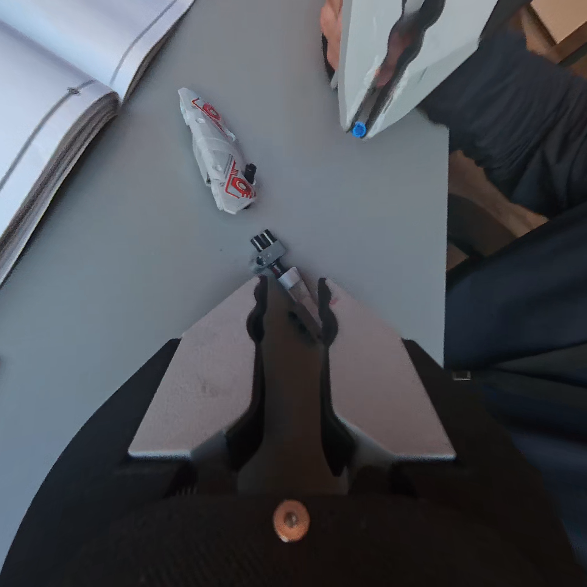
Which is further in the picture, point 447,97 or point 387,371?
point 447,97

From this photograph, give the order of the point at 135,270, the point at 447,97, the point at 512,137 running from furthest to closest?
the point at 512,137 > the point at 447,97 > the point at 135,270

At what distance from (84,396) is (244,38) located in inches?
9.02

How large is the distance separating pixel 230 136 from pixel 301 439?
159mm

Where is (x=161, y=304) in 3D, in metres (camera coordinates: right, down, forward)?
(-0.057, 0.005, 0.131)

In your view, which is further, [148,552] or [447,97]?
[447,97]

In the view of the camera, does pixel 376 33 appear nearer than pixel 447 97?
Yes

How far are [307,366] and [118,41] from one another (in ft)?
0.584

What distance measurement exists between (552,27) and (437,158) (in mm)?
5626

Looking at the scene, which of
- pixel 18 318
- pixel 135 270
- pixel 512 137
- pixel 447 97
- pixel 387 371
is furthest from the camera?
pixel 512 137

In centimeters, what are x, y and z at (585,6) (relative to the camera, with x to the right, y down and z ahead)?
(336.2, -327.4, 367.6)

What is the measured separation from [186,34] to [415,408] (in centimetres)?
22.7

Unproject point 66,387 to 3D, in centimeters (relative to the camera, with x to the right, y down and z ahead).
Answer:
(-8.0, 3.4, 10.6)

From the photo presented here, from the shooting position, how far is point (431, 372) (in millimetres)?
82

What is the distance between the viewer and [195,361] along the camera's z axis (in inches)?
3.37

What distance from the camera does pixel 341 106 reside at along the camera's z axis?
132 mm

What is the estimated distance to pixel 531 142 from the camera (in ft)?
1.032

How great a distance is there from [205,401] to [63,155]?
4.24 inches

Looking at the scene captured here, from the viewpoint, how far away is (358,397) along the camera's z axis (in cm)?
7.4

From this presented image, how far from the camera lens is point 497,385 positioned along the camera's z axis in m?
0.242

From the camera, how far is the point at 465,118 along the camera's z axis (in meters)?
0.301

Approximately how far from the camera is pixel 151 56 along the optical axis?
0.165 metres

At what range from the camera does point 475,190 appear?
1853mm
